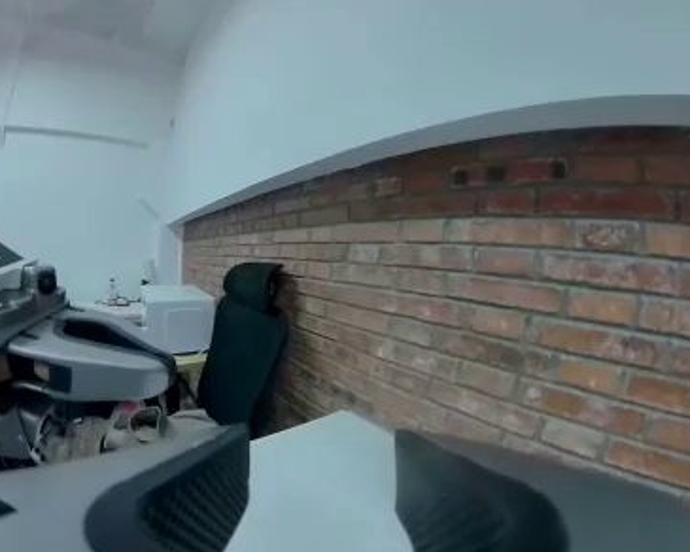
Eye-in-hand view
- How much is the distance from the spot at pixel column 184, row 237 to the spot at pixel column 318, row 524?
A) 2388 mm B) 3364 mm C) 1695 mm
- A)
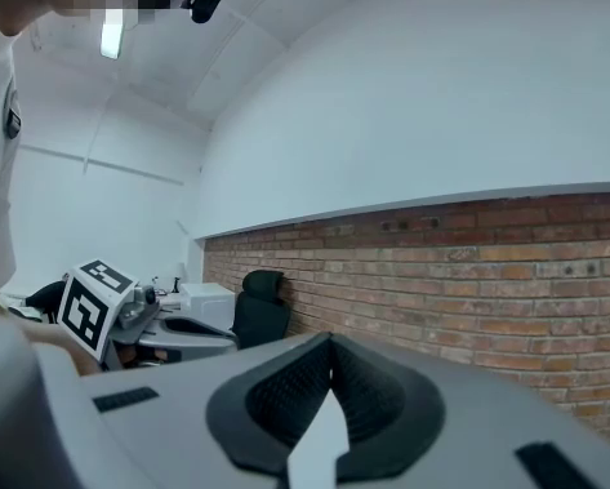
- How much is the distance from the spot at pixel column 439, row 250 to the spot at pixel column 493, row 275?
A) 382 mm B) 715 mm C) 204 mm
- C)
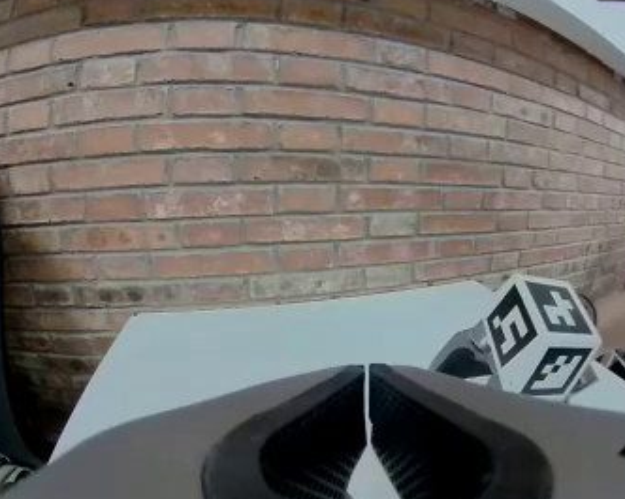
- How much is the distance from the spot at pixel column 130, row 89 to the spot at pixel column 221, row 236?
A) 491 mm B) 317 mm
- B)
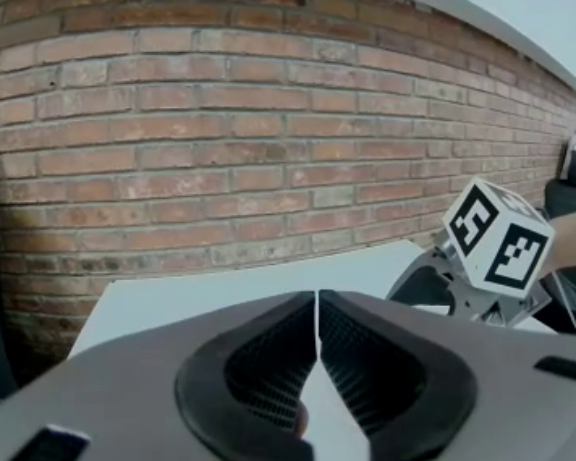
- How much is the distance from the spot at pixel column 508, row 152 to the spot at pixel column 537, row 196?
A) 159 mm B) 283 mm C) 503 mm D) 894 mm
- C)
